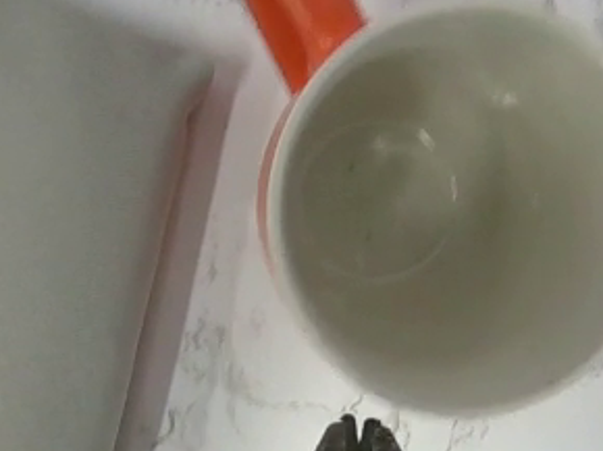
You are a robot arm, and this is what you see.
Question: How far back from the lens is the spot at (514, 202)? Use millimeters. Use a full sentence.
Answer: The spot at (514, 202) sits 222 mm from the camera.

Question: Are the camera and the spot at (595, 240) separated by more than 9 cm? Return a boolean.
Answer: True

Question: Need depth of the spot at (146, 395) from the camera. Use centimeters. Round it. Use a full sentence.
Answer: From the lens, the spot at (146, 395) is about 25 cm away.

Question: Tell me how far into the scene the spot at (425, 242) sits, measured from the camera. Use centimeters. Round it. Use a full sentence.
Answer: The spot at (425, 242) is at a depth of 25 cm.

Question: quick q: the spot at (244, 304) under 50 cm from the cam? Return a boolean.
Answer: True

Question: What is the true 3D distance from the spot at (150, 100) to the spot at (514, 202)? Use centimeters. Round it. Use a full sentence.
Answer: The Euclidean distance from the spot at (150, 100) to the spot at (514, 202) measures 10 cm.

